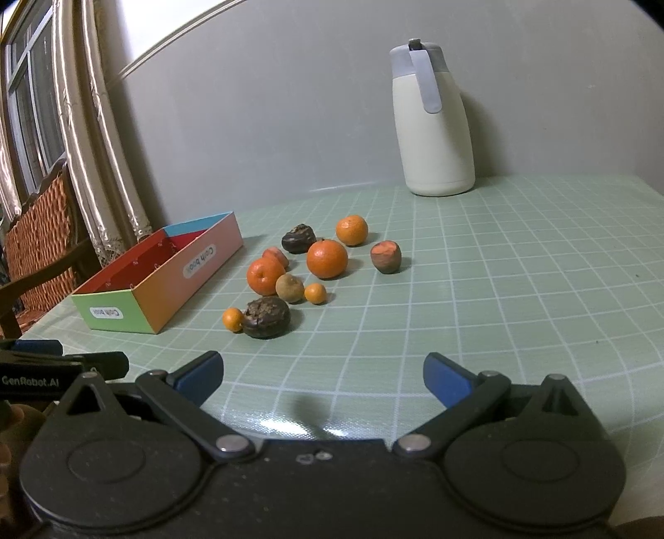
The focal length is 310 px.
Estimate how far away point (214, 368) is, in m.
0.12
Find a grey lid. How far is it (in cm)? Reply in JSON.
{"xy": [399, 55], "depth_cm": 37.9}
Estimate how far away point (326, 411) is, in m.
0.17
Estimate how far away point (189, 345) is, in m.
0.26
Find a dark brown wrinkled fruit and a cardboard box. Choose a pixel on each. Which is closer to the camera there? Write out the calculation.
Dark brown wrinkled fruit: at (266, 315), depth ≈ 24.2 cm
Cardboard box: at (144, 287), depth ≈ 28.3 cm
Comparison: 24.2 < 28.3
Closer to the camera: dark brown wrinkled fruit
